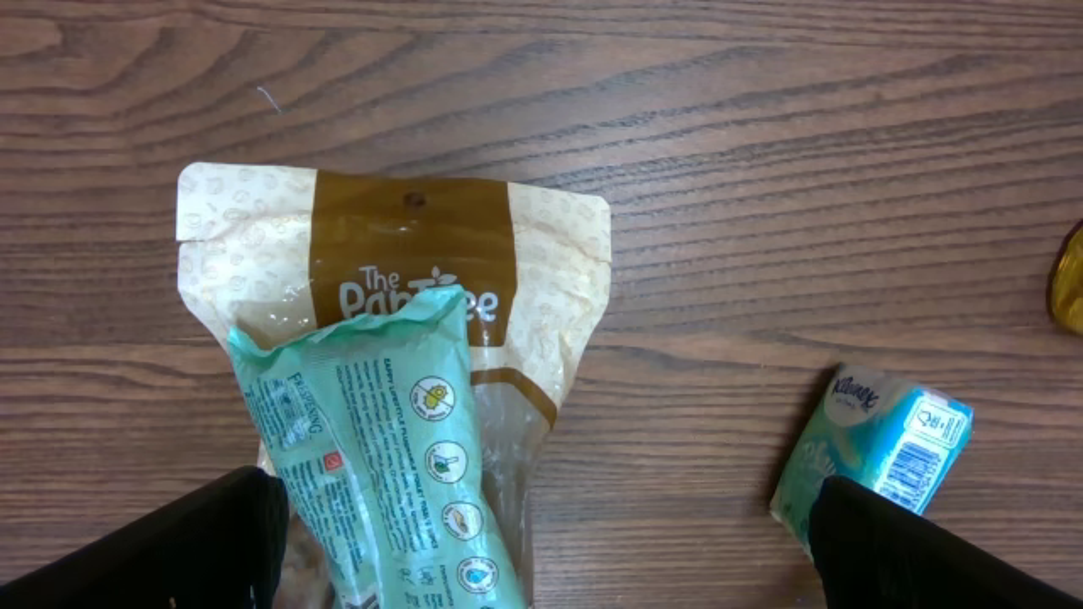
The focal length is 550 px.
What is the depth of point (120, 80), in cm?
20.7
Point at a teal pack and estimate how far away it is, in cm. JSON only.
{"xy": [885, 437], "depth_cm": 19.4}
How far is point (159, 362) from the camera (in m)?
0.217
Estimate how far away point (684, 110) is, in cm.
22.6
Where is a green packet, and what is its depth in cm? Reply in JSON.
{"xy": [359, 396], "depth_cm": 15.8}
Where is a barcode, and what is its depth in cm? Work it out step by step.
Pixel: (907, 482)
Edges: (892, 465), (931, 486)
Apparent size = √((931 - 892)² + (486 - 465)²) = 44 px
Actual size ≈ 1.5 cm
Depth = focal length · actual size / apparent size = 550 · 1.5 / 44 = 18.8 cm
